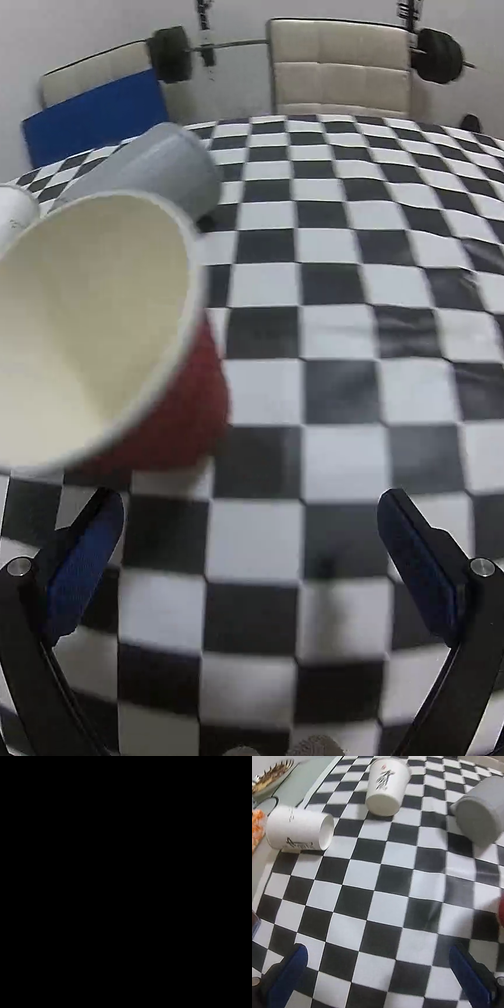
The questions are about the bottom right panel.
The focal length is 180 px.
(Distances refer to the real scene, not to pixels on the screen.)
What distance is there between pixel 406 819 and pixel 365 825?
0.065 m

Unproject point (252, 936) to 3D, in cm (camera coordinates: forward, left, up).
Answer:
(20.7, 19.2, -8.0)

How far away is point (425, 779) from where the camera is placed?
31.0cm

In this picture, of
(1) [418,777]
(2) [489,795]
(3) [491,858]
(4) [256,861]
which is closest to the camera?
(2) [489,795]

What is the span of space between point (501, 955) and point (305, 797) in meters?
0.442

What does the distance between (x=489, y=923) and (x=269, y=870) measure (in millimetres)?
341

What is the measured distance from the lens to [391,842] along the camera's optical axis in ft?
0.817

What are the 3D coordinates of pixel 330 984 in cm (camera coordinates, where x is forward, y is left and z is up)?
(17.8, 5.7, -12.1)

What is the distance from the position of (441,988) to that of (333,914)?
0.525ft

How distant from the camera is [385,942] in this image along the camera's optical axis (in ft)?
0.638

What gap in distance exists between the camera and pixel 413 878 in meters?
0.223

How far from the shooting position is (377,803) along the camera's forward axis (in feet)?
0.799

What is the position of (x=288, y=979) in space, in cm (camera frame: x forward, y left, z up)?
(7.8, 5.1, -5.4)

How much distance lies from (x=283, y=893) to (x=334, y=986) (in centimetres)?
15.1

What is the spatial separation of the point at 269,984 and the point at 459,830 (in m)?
0.292

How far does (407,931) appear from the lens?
0.647 ft

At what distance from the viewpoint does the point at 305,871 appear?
9.61 inches

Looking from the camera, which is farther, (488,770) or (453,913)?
(488,770)

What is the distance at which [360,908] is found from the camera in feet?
0.703

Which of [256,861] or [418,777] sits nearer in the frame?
[256,861]

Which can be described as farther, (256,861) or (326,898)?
(256,861)

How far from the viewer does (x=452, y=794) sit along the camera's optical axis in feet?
0.939

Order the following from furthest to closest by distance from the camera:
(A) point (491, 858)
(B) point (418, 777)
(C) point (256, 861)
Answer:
(B) point (418, 777)
(C) point (256, 861)
(A) point (491, 858)
